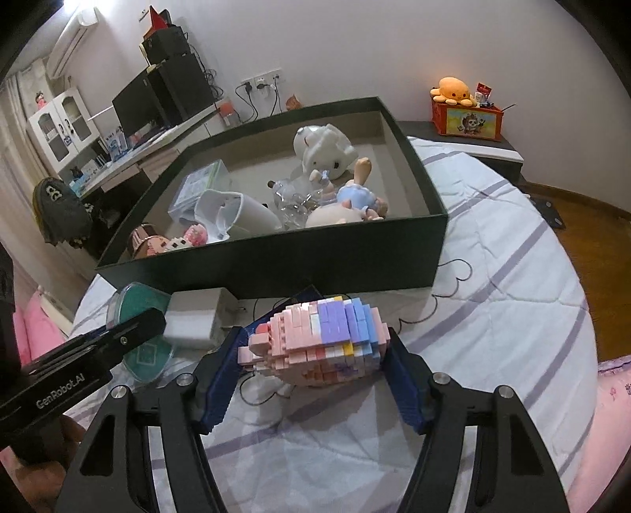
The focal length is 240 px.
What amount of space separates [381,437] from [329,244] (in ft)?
0.317

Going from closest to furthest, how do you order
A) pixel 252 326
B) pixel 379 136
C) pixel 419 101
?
1. pixel 252 326
2. pixel 379 136
3. pixel 419 101

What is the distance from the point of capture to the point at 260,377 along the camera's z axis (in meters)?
0.127

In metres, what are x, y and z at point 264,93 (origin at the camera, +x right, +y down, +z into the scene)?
(-0.257, -0.967, 1.054)

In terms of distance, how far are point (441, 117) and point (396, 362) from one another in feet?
3.703

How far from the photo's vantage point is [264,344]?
89 millimetres

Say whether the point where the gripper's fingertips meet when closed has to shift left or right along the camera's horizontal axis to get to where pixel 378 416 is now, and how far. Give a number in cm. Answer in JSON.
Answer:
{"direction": "right", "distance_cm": 3.1}

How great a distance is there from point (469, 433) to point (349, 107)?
32.4 centimetres

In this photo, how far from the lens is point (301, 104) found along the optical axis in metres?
1.090

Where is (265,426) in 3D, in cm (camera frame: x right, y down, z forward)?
(-2.4, 8.2, 10.8)

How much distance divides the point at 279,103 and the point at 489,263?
4.463 feet

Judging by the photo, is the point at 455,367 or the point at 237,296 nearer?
the point at 455,367

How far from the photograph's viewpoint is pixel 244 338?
4.28 inches

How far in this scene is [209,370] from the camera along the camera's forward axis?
79 millimetres

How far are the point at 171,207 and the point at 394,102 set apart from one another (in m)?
1.227

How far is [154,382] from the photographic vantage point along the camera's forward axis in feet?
0.452

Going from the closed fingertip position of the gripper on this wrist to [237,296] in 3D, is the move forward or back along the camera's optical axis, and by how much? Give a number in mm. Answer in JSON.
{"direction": "forward", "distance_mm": 33}

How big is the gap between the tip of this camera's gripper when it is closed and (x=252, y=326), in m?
0.036

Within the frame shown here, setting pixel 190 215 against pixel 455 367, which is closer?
pixel 455 367

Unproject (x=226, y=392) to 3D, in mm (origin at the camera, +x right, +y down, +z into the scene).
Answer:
(-33, 47, 82)

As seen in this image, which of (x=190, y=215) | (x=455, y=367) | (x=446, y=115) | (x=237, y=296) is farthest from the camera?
(x=446, y=115)

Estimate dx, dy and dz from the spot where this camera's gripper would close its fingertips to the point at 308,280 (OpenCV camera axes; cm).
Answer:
(-0.3, -3.1, 1.0)

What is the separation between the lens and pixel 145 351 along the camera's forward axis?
0.130 m

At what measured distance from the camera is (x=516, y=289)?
11.2 centimetres

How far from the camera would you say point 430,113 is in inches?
37.65

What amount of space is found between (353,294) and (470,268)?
0.257 ft
